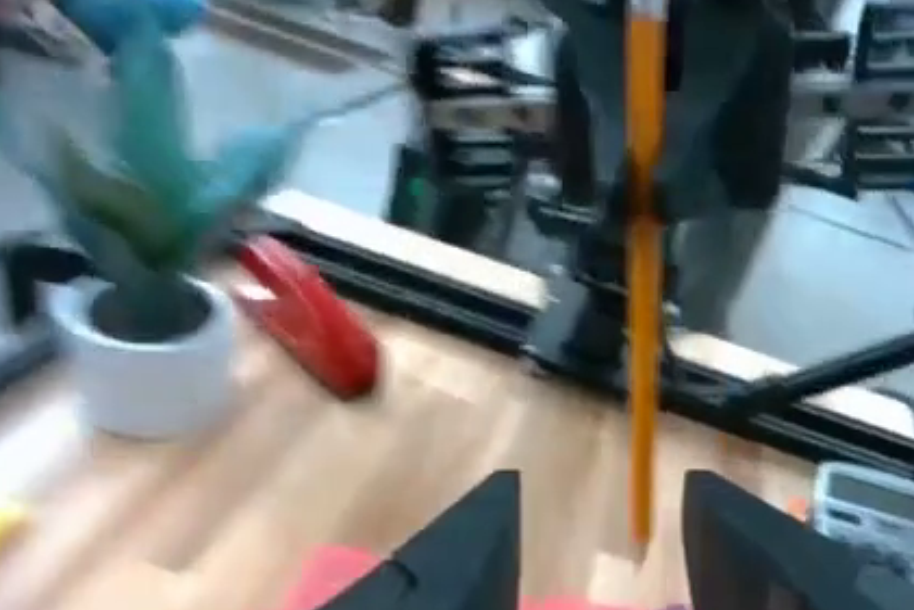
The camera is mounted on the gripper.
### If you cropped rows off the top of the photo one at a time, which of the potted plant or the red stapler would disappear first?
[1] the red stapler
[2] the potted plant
[2] the potted plant

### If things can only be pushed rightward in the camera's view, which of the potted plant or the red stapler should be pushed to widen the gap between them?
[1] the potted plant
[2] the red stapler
[2] the red stapler

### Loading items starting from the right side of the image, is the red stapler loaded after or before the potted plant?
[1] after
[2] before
[2] before

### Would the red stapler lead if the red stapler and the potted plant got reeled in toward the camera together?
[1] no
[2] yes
[1] no

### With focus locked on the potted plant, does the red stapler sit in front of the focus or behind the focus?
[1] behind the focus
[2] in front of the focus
[1] behind the focus

